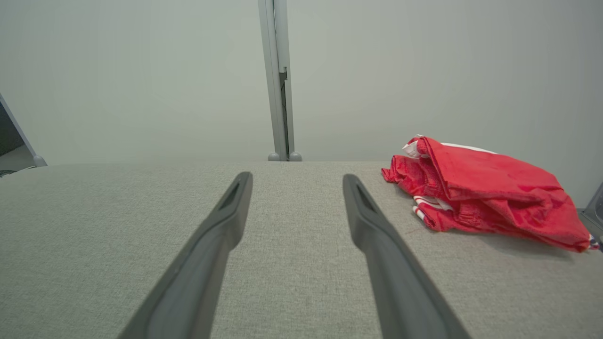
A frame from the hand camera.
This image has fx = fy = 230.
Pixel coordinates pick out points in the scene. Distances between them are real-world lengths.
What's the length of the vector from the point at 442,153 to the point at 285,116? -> 47.7 cm
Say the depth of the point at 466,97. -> 59.5 cm
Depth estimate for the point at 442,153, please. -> 29.0 cm
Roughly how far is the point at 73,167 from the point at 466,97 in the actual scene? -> 95.9 cm
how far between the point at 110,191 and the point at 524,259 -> 55.9 cm
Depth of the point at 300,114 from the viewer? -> 66.6 cm
